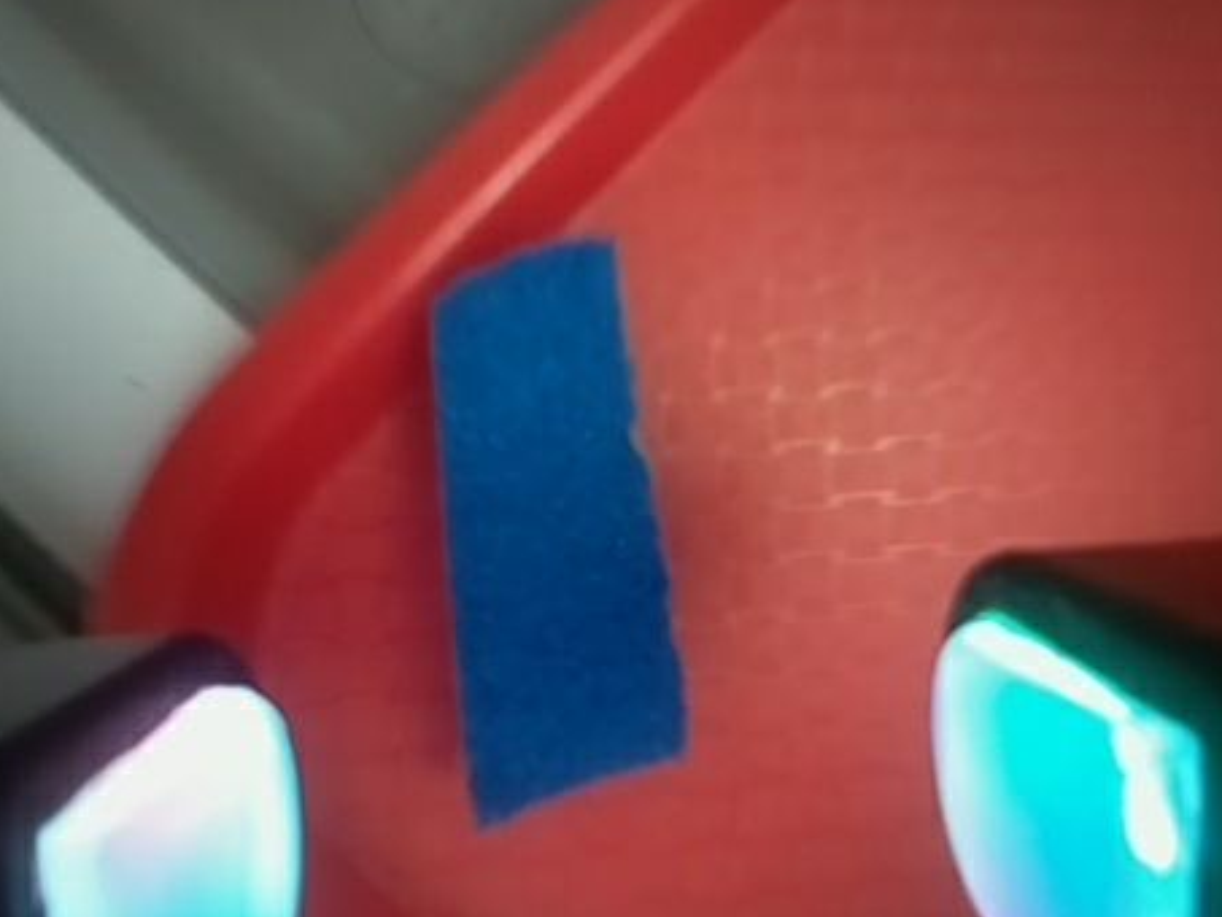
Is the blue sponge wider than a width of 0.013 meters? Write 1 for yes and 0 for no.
1
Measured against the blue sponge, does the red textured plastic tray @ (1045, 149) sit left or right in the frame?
Right.
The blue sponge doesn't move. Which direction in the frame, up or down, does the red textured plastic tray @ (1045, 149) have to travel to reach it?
Down.
